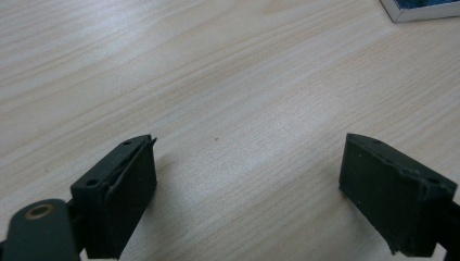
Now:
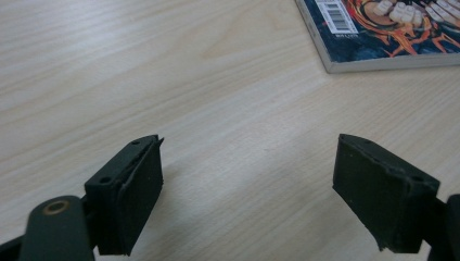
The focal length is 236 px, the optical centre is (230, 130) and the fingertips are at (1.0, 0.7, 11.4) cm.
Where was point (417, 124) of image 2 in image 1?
out of view
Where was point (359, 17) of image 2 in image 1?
out of view
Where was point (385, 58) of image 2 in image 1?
out of view
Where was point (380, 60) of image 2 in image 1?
[456, 4]
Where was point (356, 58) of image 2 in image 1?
[427, 3]
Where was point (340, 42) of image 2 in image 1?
out of view
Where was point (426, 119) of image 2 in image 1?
out of view
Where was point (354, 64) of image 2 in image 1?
[425, 9]
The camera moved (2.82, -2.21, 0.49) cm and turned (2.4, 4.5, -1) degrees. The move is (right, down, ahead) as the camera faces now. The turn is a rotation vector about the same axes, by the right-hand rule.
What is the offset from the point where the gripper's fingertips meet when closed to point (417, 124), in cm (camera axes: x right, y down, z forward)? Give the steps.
Same point in image 1: out of view, so can't triangulate
Estimated depth ≈ 13.7 cm
Right of the camera ≈ 11.0 cm
Down from the camera ≈ -0.4 cm
From the fingertips = (right, down, depth) - fingertips = (11.0, -0.4, 13.7) - (1.0, 0.7, 11.4) = (10.0, -1.1, 2.3) cm
Would the fingertips close on that exact spot? no
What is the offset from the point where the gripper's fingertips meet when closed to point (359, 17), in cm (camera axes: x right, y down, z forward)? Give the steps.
Same point in image 1: out of view, so can't triangulate
Estimated depth ≈ 16.4 cm
Right of the camera = (x - centre x) × depth / focal length = (359 - 230) × 16.4 / 236 = 9.0 cm
Down from the camera = (y - centre y) × depth / focal length = (17 - 130) × 16.4 / 236 = -7.9 cm
From the fingertips = (right, down, depth) - fingertips = (9.0, -7.9, 16.4) - (1.0, 0.7, 11.4) = (8.0, -8.6, 5.0) cm
Would the fingertips close on that exact spot? no
